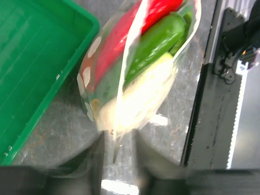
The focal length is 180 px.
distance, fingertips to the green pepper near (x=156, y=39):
10.1 cm
